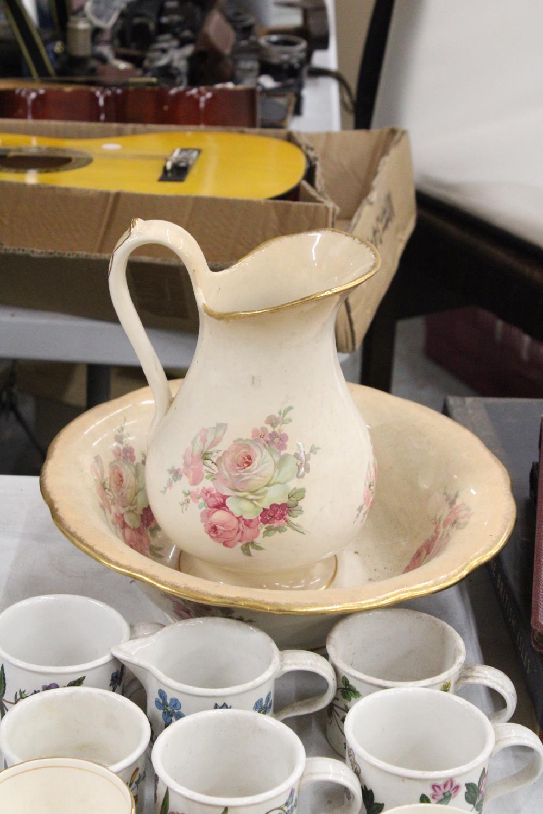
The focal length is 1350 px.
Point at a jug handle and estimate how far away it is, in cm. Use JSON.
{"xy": [130, 311], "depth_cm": 105.9}
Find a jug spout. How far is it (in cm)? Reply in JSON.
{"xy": [292, 274], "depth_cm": 105.6}
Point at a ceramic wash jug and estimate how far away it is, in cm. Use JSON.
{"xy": [256, 412], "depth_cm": 103.2}
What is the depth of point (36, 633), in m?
1.022
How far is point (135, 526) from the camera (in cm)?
115.5
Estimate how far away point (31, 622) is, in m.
1.018
